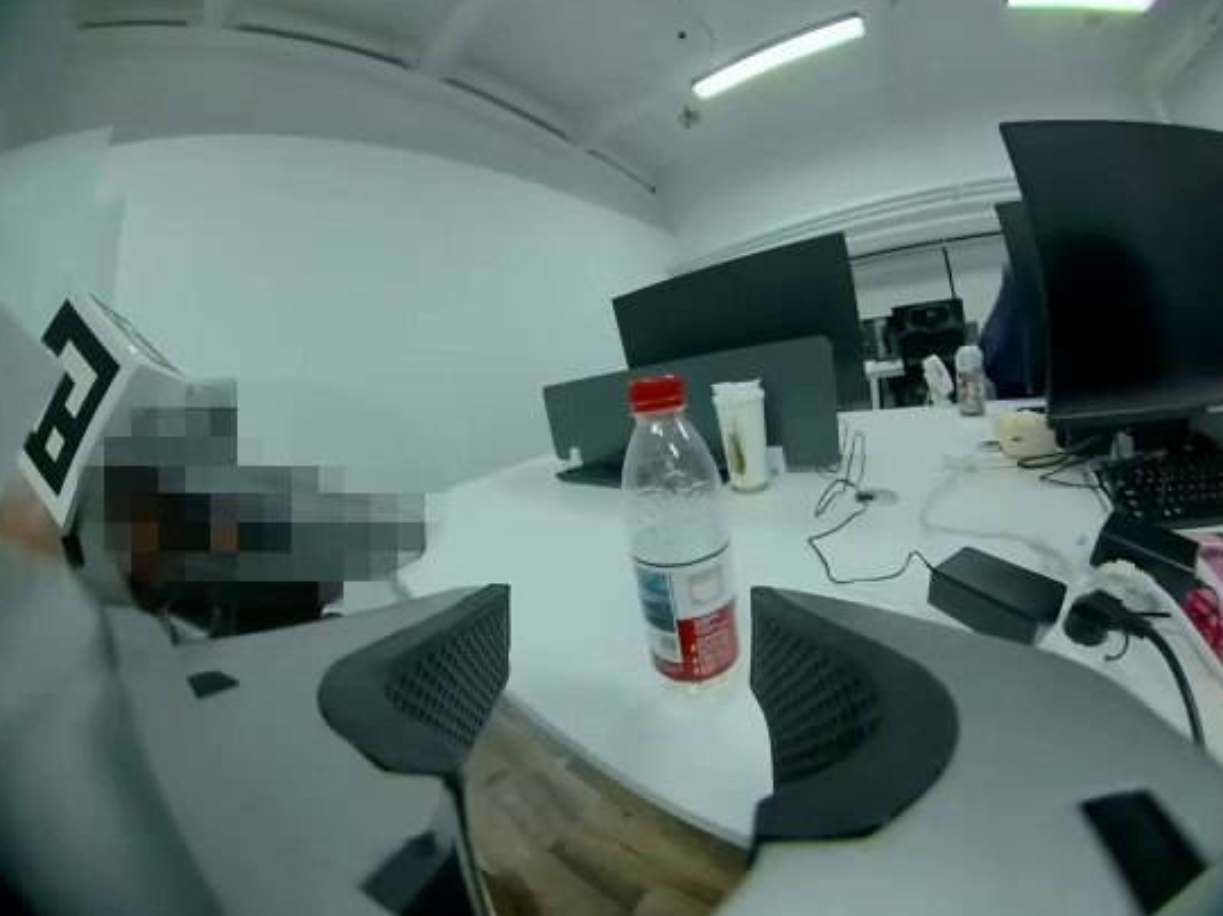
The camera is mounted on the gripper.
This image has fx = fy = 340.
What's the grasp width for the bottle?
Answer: about 5.8cm
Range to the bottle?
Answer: about 17.7cm
